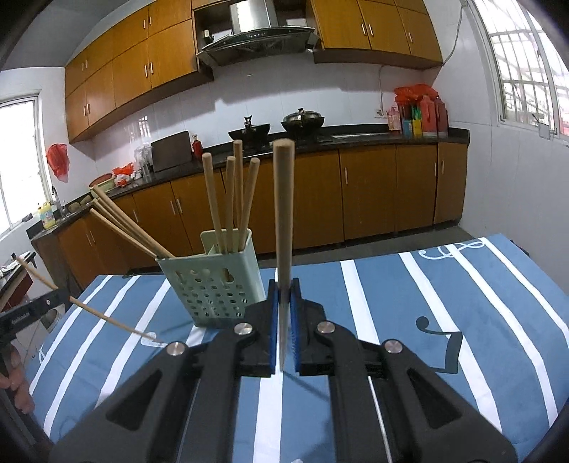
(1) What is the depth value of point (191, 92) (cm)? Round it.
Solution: That's 153 cm.
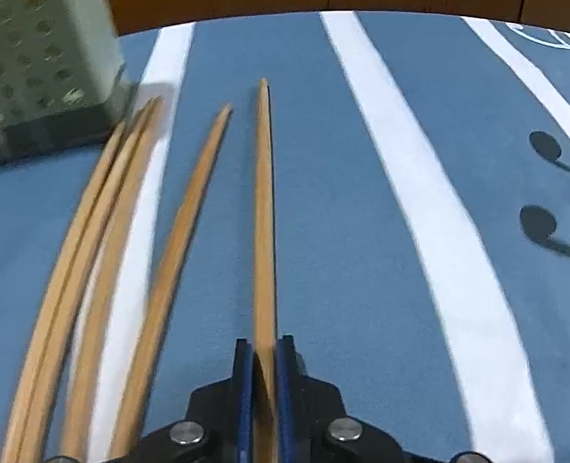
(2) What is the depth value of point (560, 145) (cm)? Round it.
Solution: That's 20 cm.
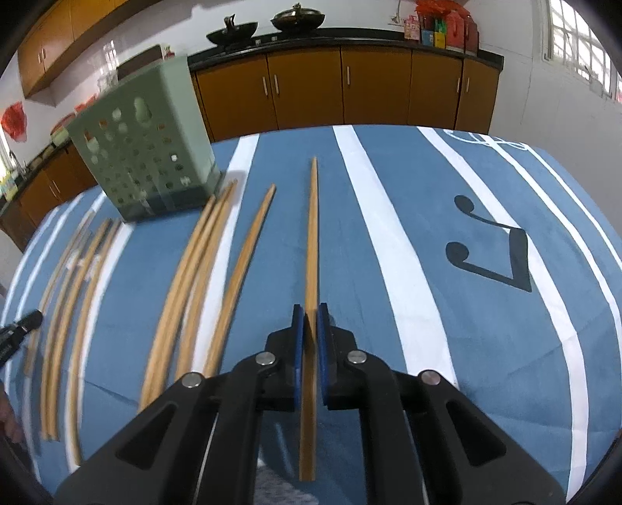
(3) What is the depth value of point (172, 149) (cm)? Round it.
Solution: That's 16 cm.
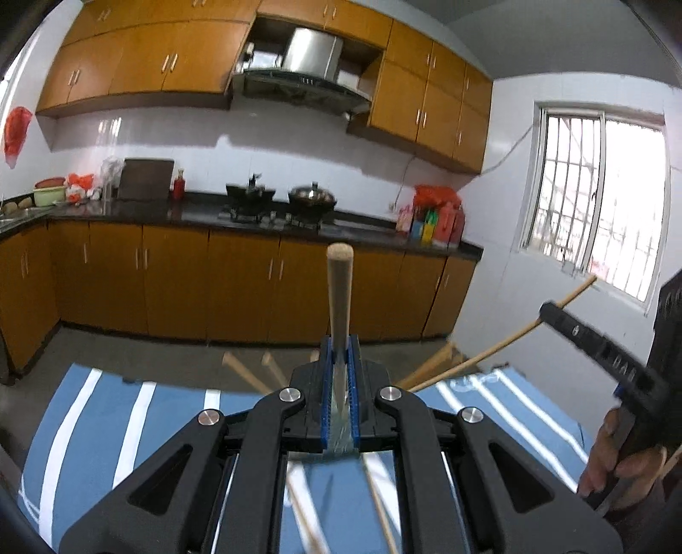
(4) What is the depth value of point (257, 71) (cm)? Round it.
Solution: That's 106 cm.
